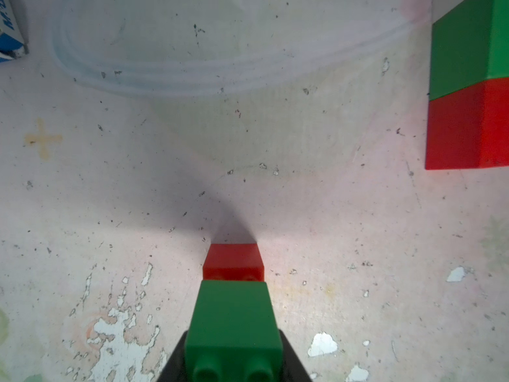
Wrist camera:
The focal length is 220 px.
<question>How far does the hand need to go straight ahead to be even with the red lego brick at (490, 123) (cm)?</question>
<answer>roughly 4.8 centimetres</answer>
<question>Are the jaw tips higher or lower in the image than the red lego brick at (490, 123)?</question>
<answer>lower</answer>
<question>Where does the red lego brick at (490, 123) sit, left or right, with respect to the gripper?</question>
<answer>right</answer>
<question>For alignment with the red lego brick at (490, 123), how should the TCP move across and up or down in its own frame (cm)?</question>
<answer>12.3 centimetres to the right, then 7.5 centimetres up</answer>
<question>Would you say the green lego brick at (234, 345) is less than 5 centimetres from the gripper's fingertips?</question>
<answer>yes</answer>
